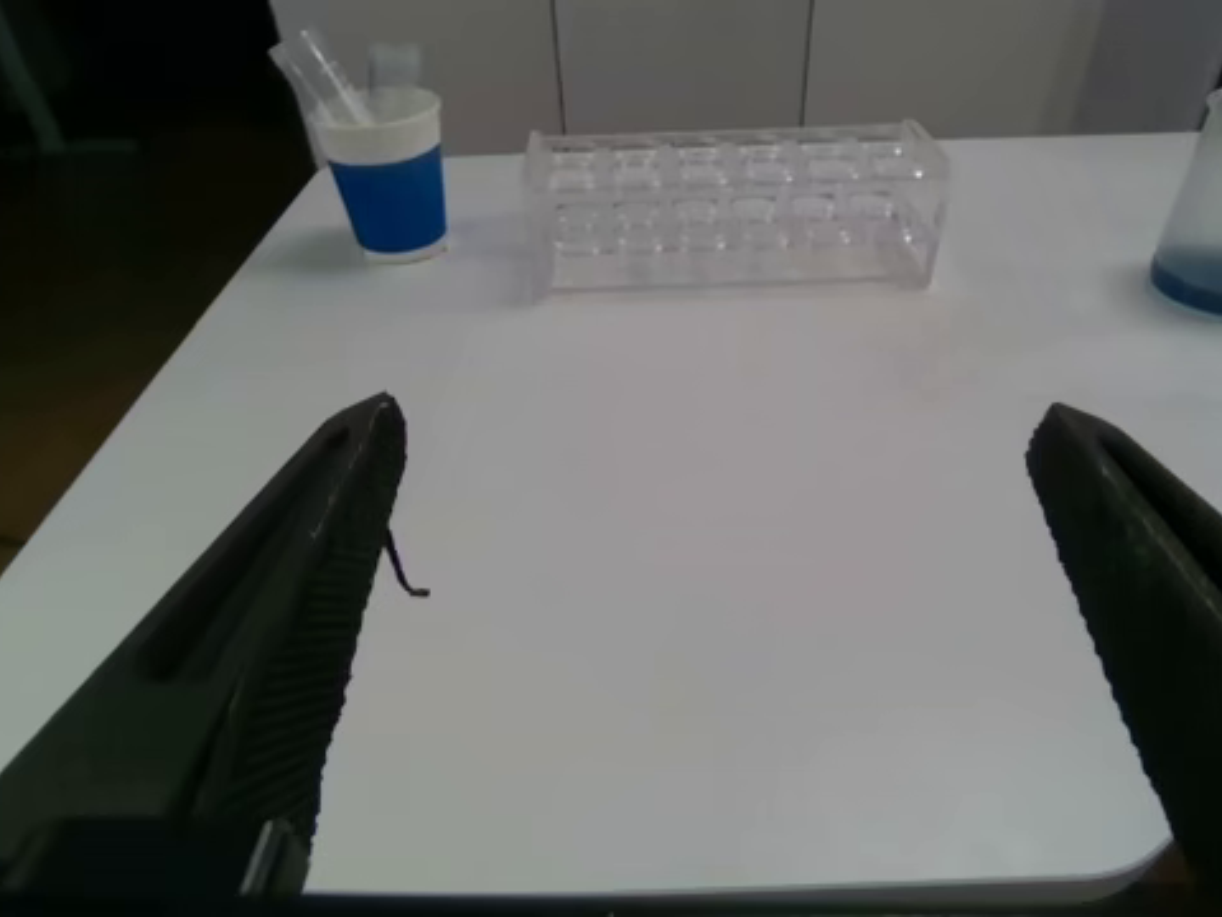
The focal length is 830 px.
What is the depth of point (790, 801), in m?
0.252
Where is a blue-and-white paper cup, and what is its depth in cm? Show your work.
Position in the image: (380, 154)
Edges: (370, 100), (432, 257)
Apparent span = sqrt((432 - 370)^2 + (257 - 100)^2) = 169 px
Physical span: about 10.3 cm
Distance = focal length * physical span / apparent span = 830 * 10.3 / 169 = 50.6 cm
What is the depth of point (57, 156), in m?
2.902
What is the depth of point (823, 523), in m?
0.342
